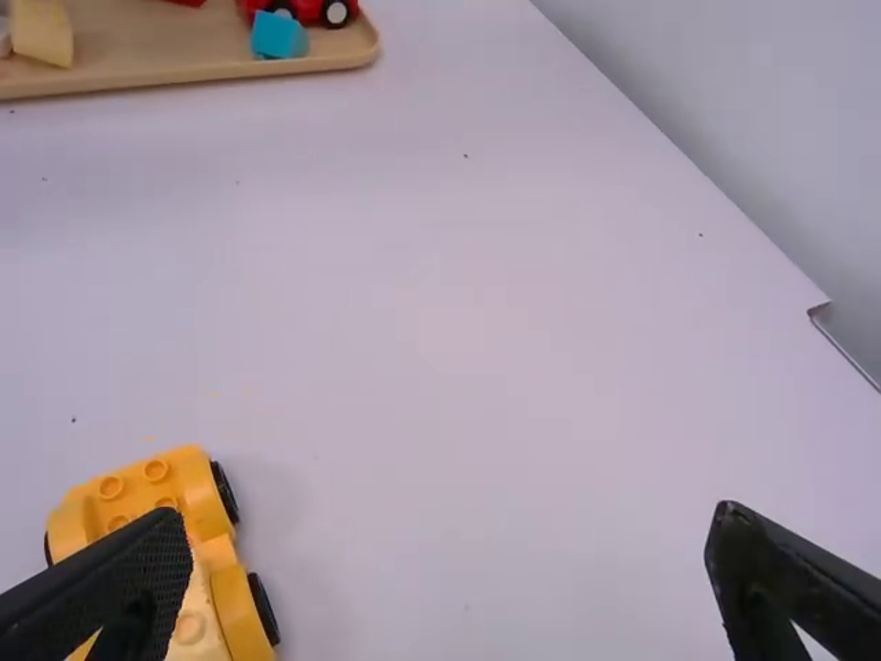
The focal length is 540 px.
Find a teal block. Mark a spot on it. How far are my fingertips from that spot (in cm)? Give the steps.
Where the fingertips would meet: pixel (446, 534), depth ≈ 9.5 cm
Teal block: pixel (280, 36), depth ≈ 40.0 cm
Forward = object depth - fingertip depth = 40.0 - 9.5 = 30.5 cm
Right of the fingertips ≈ -12.2 cm
Down from the fingertips ≈ -25.9 cm
Distance = √(forward² + right² + down²) = √(30.5² + (-12.2)² + (-25.9)²) = 41.8 cm
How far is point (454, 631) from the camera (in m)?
0.21
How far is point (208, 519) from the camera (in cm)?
20.0
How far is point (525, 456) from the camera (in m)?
0.26
